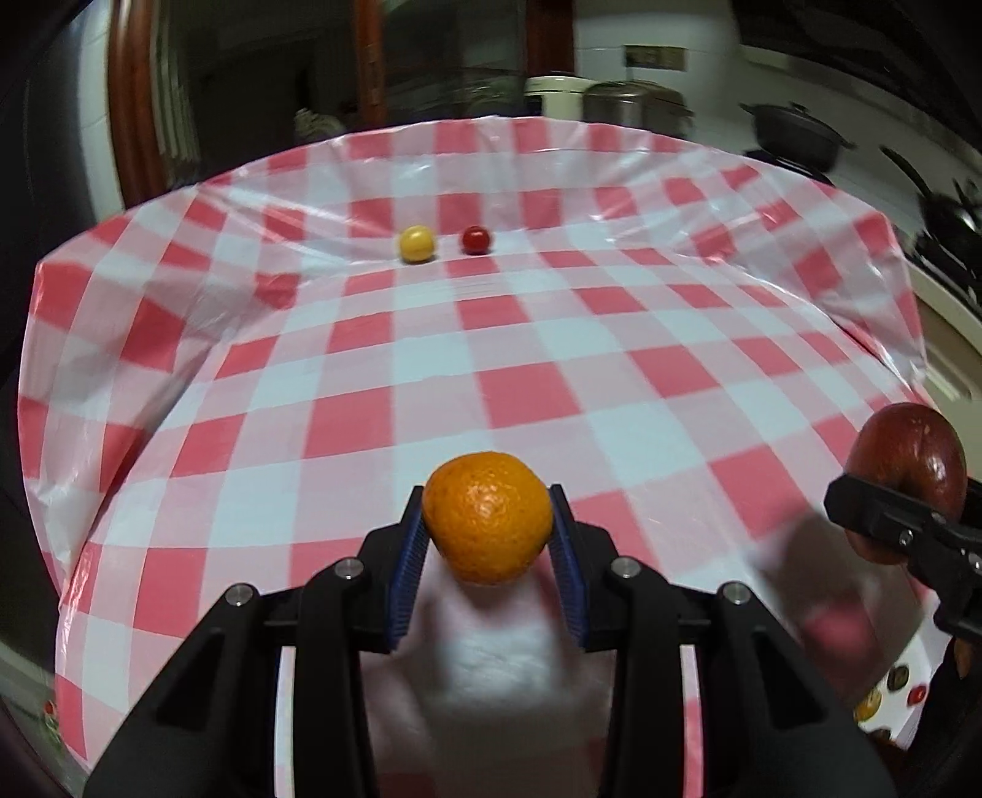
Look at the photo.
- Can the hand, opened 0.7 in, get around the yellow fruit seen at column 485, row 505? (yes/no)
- No
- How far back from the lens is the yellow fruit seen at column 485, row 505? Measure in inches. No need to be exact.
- It's about 4 in away.
